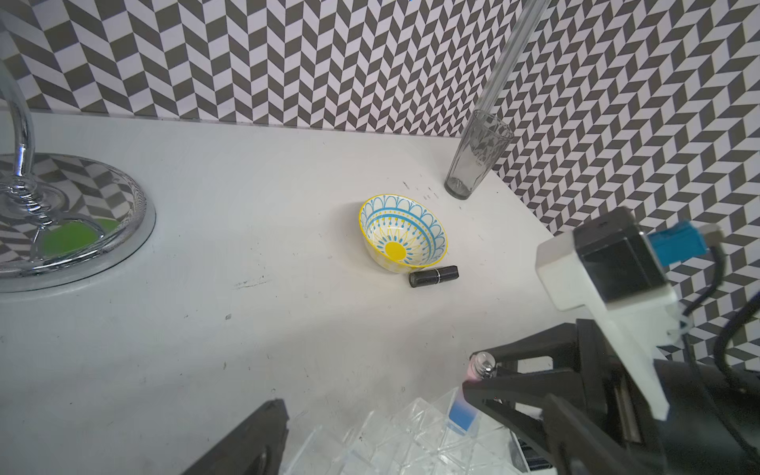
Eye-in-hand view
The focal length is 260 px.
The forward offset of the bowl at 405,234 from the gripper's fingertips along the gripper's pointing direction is 0.305 metres.
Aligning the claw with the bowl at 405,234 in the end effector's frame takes 0.004 metres to the right and 0.066 metres down.
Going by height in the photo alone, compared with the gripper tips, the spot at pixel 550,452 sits lower.
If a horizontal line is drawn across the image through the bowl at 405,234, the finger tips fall below it.
